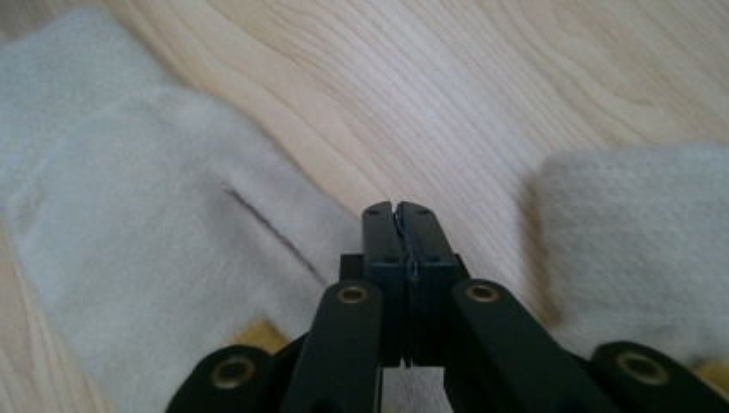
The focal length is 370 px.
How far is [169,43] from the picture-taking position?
0.152m

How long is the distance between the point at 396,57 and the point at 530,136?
2.31 inches

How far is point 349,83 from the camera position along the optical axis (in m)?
0.143

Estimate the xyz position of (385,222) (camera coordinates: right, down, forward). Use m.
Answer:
(0.006, 0.004, 0.093)

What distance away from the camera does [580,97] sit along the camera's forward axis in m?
0.137

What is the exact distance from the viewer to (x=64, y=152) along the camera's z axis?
0.117 meters

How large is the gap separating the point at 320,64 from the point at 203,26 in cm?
5.3

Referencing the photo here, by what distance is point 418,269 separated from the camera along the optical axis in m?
0.077

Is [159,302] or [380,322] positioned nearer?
[380,322]

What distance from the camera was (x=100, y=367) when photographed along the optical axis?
111 mm

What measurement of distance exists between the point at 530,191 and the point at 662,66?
0.072 m

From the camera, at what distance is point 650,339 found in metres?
0.101

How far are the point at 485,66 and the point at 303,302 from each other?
0.109m

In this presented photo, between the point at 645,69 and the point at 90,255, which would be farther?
the point at 645,69

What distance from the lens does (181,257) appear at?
4.37 inches

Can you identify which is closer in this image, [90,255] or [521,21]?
[90,255]

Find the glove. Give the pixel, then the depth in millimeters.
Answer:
(174,250), 111 millimeters

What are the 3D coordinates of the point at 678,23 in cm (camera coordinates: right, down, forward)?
(12.1, -7.1, 14.2)
